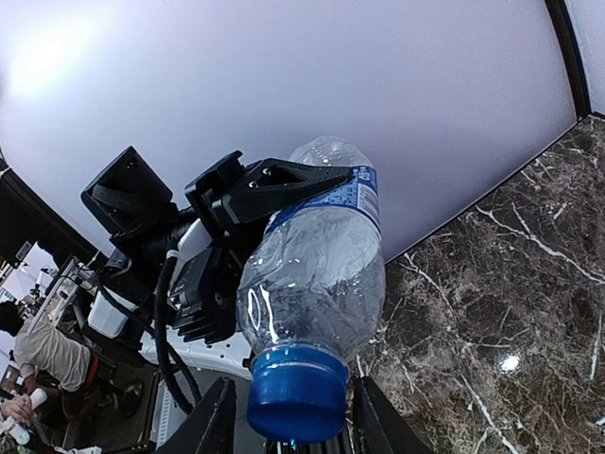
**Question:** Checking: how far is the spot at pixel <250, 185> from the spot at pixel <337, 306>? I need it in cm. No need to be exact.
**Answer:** 11 cm

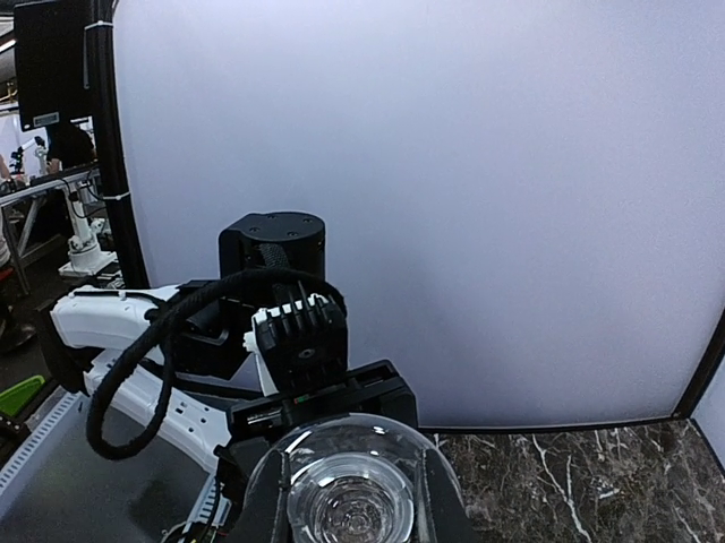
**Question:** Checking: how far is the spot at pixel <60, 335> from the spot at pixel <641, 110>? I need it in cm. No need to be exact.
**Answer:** 74 cm

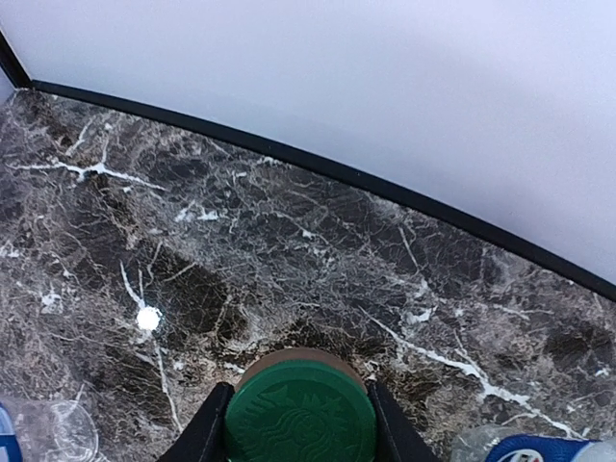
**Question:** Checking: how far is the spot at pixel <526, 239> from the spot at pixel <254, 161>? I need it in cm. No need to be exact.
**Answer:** 32 cm

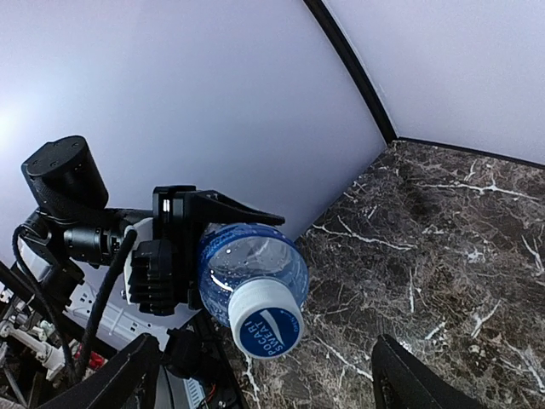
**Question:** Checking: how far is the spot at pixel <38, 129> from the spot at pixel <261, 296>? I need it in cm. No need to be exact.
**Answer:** 62 cm

